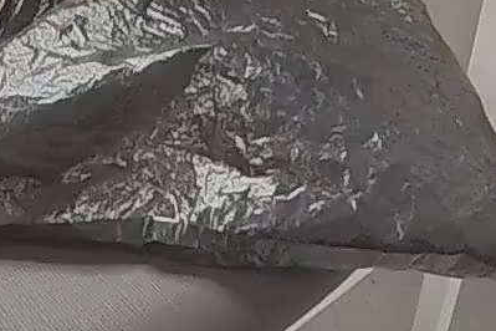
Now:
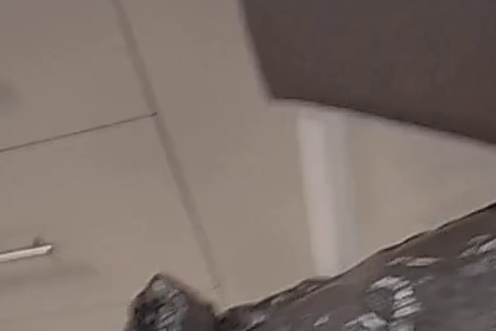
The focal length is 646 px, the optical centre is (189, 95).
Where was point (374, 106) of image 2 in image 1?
out of view
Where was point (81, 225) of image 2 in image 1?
out of view
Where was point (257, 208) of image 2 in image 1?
out of view
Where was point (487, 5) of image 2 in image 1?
out of view
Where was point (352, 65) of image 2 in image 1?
out of view
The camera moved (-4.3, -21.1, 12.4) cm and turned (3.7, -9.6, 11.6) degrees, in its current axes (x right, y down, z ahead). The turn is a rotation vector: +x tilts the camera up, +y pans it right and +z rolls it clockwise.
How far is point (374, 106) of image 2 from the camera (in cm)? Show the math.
Match in image 1: out of view, so can't triangulate
Estimated depth ~ 40.1 cm
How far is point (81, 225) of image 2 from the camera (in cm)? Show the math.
Match in image 1: out of view, so can't triangulate
Estimated depth ~ 67.3 cm
